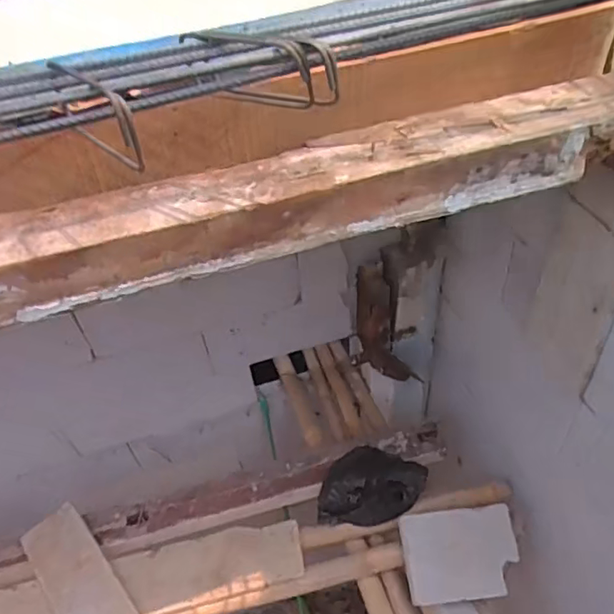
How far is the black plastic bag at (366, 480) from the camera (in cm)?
148.9
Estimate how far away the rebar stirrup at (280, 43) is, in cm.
53.4
